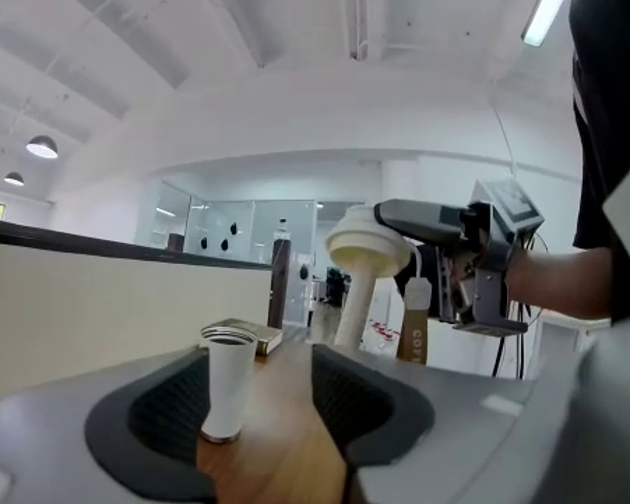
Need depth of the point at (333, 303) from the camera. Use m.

5.113 meters

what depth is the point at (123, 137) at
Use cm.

246.9 centimeters

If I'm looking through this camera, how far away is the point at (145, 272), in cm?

37.2 centimeters

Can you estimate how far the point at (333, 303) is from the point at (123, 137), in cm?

567.0 centimeters

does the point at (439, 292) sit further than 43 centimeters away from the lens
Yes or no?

no

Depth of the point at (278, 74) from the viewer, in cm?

216.2 centimeters

